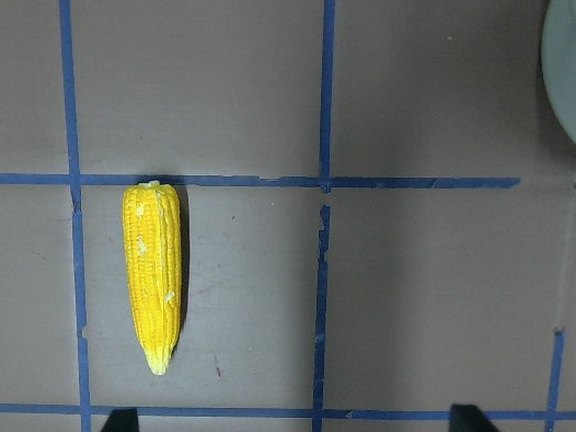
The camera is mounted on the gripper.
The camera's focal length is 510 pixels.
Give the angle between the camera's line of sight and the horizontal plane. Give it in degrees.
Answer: 79
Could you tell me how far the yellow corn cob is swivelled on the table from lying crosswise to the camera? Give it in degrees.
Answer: 88
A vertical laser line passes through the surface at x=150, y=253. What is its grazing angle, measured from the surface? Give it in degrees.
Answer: 87
